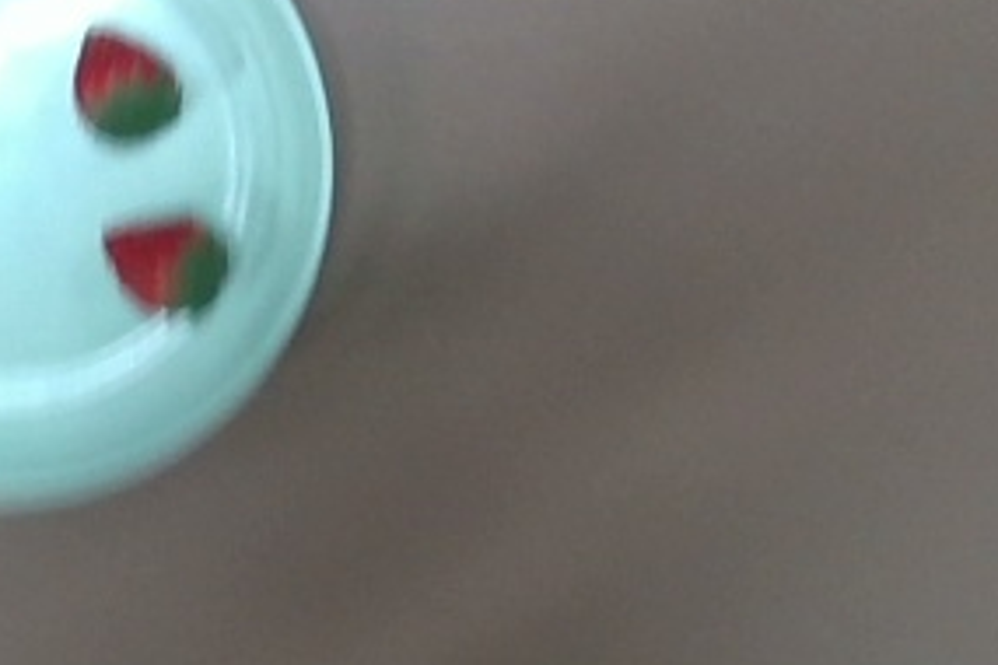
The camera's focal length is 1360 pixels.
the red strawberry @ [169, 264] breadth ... 3.2 cm
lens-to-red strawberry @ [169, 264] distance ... 39.4 cm
